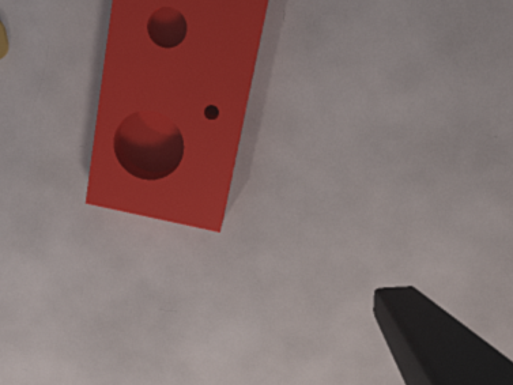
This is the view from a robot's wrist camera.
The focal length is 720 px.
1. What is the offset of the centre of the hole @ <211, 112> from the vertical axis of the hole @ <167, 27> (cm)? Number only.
4.2
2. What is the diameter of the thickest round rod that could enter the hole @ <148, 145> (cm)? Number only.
3.3
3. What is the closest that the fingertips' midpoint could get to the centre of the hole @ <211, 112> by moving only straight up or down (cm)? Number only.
1.6
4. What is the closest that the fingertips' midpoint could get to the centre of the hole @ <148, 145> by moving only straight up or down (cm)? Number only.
4.9
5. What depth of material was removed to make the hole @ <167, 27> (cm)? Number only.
0.9
